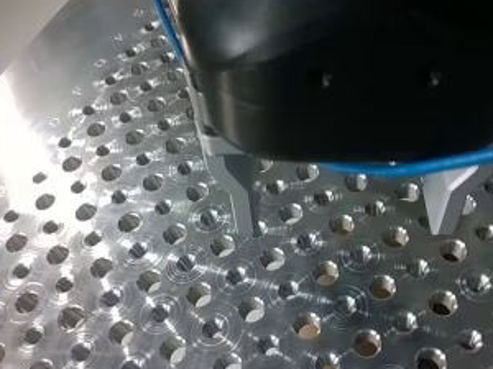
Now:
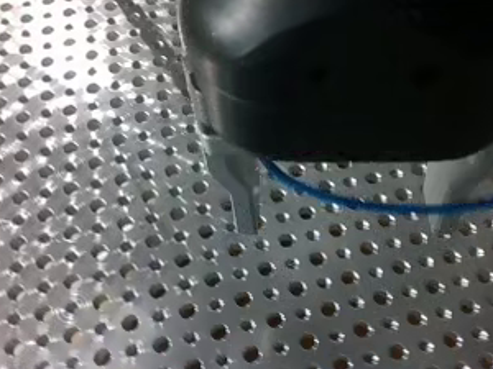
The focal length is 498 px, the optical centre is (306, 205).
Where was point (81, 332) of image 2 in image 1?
out of view
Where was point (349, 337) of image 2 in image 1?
out of view
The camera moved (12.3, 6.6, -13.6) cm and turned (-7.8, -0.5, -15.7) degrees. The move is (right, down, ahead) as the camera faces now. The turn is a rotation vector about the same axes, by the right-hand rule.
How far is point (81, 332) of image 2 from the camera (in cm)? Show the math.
Match in image 1: out of view, so can't triangulate
Depth by eye ≈ 25.1 cm
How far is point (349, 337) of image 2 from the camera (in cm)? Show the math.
Match in image 1: out of view, so can't triangulate
Depth by eye ≈ 25.1 cm
